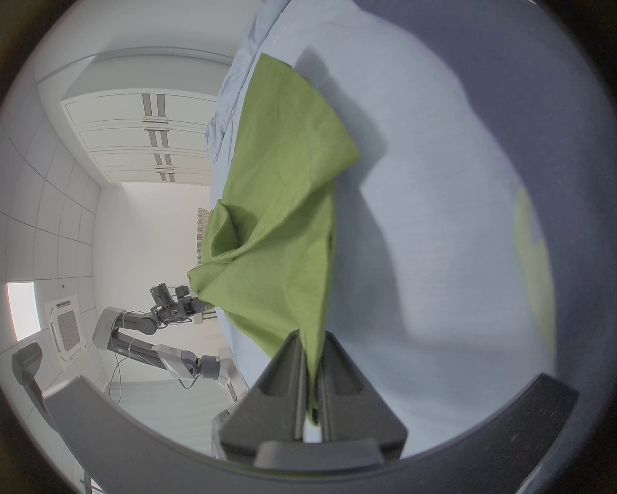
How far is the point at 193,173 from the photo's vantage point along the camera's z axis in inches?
69.76

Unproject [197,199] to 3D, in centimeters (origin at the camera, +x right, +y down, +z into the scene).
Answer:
(-171.5, -73.2, 224.7)

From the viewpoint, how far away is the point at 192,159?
4.877 feet

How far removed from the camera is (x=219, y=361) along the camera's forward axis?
0.454 meters

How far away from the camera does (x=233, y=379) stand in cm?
38.9

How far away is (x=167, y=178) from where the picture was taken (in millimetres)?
1722

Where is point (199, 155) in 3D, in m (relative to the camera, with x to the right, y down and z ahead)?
(-1.175, -0.990, 1.468)

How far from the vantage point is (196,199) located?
2233mm

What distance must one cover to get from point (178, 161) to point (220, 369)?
2.070m

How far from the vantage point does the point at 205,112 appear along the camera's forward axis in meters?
0.958

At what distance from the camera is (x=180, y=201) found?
6.976 feet

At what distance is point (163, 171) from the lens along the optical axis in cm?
154.0

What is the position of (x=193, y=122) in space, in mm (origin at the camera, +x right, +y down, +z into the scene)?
(-960, -1045, 1015)
